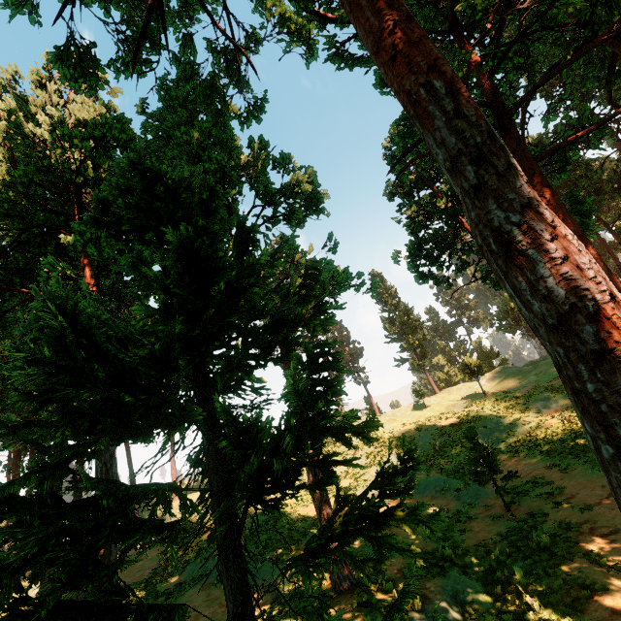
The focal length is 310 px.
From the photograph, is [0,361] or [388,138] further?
[388,138]

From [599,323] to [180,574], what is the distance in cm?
2252

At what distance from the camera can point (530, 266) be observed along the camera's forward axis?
3.22m

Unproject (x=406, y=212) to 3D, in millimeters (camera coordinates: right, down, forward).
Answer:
(6454, -6651, 20969)

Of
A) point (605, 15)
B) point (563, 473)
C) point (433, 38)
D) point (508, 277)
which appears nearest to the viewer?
point (508, 277)

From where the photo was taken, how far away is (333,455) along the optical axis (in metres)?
4.17

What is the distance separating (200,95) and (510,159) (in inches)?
434

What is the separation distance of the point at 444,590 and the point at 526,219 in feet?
36.5

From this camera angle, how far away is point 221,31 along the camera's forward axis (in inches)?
397

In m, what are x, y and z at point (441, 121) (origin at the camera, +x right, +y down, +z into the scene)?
(1.60, -2.30, 3.78)

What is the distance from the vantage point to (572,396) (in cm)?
312

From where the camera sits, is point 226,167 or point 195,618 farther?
point 195,618

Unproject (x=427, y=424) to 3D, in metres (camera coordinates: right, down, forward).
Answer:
(11.23, 10.95, 29.83)

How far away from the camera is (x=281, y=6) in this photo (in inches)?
381

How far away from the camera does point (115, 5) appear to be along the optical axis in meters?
9.25

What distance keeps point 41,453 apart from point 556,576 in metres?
12.7

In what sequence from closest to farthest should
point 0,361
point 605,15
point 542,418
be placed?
point 0,361
point 605,15
point 542,418

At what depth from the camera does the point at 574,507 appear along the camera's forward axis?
1187 cm

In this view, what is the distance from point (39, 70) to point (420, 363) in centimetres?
5207

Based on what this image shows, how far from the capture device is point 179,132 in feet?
31.7

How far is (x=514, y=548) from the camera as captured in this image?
10.6 m

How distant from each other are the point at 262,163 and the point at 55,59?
19.3ft
